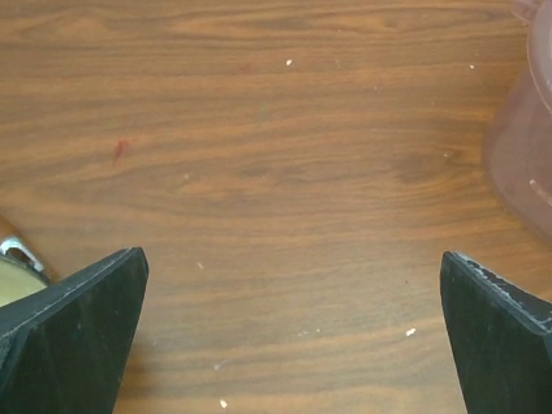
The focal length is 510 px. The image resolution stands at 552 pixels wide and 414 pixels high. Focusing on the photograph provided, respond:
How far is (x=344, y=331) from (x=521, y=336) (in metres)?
0.313

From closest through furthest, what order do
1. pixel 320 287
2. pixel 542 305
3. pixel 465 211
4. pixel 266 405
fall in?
pixel 542 305 → pixel 266 405 → pixel 320 287 → pixel 465 211

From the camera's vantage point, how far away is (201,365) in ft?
1.243

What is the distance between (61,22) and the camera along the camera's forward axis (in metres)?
0.489

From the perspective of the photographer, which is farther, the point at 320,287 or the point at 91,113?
the point at 91,113

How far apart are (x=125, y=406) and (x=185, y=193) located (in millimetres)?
165

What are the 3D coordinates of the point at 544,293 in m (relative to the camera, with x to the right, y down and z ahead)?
(0.227, 0.073, 0.413)

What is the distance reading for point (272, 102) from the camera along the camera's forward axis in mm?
469

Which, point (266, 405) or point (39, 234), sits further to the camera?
point (39, 234)

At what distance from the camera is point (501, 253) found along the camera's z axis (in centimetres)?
42.5

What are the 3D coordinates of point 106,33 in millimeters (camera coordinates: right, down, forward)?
(-161, -166, 488)

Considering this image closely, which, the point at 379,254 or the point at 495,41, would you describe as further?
the point at 495,41

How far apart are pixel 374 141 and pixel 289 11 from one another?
17.0 cm

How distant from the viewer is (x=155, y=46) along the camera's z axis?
48.5 cm

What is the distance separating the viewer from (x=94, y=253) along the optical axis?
40.6cm

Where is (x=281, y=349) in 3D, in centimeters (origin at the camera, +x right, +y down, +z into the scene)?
(0.5, 10.6, 38.6)

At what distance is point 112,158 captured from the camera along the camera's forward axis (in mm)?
438

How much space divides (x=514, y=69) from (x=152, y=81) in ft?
1.198

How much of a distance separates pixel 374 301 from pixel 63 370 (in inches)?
12.77

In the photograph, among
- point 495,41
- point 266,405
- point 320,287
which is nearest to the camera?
point 266,405

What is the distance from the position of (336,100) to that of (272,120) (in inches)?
2.57

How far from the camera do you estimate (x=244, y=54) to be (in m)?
0.489

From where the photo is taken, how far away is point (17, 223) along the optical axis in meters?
0.411
